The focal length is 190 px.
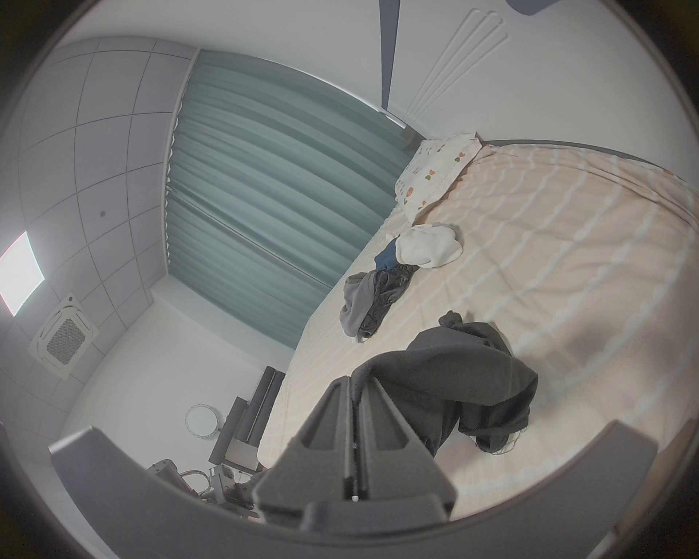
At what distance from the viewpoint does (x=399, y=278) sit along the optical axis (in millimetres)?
580

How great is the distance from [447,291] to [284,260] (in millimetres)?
1941

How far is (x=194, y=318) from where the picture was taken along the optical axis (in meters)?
2.480

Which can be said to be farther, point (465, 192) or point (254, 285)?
point (254, 285)

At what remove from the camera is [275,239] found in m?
1.942

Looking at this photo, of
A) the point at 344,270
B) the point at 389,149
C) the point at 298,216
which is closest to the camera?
the point at 389,149

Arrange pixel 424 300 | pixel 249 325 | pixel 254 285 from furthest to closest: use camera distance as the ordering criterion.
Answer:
pixel 249 325 > pixel 254 285 > pixel 424 300

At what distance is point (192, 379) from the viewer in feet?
7.177

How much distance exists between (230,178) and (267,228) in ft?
2.162

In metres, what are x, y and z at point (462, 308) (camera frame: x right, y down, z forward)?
(0.221, 0.056, 0.329)

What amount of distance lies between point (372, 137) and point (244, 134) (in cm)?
117.0

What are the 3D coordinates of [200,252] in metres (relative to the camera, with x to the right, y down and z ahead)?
(-2.062, -0.379, 2.198)

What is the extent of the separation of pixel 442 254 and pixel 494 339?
10.08 inches

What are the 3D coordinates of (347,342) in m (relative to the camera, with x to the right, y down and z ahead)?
(-0.005, 0.261, 0.759)

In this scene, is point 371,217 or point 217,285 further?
point 217,285

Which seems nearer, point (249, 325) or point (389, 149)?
point (389, 149)

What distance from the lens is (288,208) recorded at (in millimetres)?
1721

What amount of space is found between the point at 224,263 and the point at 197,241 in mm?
509

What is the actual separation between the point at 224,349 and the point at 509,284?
3.559 metres

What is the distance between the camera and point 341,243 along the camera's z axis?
73.48 inches

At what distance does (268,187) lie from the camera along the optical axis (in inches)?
63.62

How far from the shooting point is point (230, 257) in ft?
7.102

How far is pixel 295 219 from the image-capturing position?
1.780m
